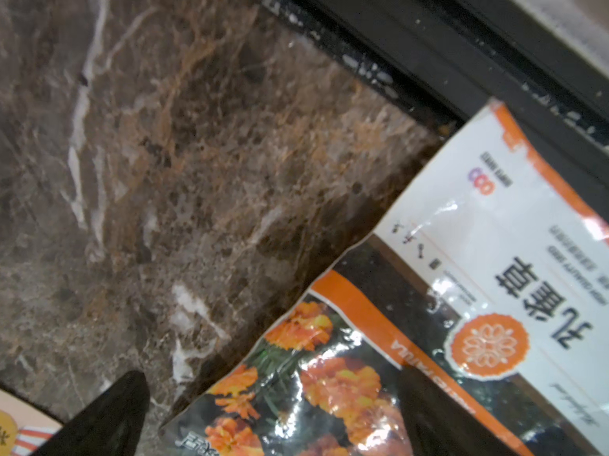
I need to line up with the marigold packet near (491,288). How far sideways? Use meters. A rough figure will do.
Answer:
Roughly 0.07 meters right.
